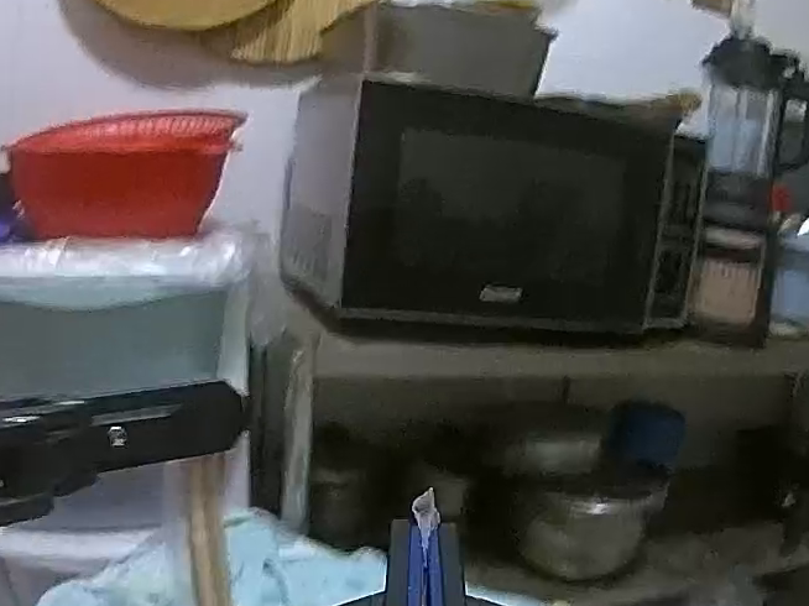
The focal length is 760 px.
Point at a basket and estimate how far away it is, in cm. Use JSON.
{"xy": [142, 173], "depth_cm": 73.6}
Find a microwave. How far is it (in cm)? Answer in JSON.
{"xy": [431, 207], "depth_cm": 80.0}
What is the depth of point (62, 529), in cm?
81.4
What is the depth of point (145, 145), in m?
0.718
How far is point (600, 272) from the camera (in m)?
0.877
